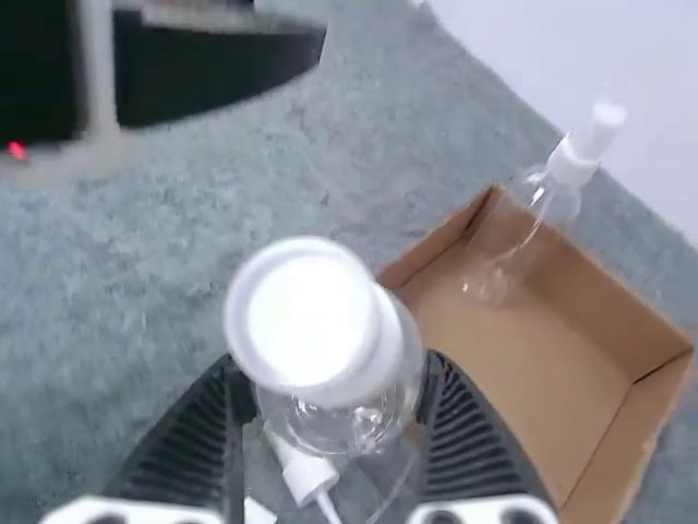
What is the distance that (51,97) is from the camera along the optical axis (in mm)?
93

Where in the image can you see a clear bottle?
(328, 419)

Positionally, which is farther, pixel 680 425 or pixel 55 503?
pixel 680 425

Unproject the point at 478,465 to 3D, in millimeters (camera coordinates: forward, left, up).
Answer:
(87, -21, -36)

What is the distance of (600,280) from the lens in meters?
0.309

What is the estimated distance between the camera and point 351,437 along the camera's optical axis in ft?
0.363

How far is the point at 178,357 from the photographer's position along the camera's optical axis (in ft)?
0.861

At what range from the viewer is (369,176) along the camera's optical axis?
0.379 meters

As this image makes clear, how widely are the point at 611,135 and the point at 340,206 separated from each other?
0.182 m

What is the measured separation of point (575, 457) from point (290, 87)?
0.344 m

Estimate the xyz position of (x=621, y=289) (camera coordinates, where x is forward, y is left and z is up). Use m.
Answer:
(0.303, -0.160, -0.017)

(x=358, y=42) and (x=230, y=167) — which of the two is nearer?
(x=230, y=167)

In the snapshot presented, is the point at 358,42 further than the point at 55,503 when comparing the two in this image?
Yes

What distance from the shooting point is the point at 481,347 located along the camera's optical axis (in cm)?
31.5

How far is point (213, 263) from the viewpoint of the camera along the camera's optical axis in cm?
30.0

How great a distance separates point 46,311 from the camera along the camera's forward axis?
0.258 meters

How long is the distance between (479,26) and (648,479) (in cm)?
43.1

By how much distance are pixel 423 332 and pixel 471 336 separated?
33 millimetres
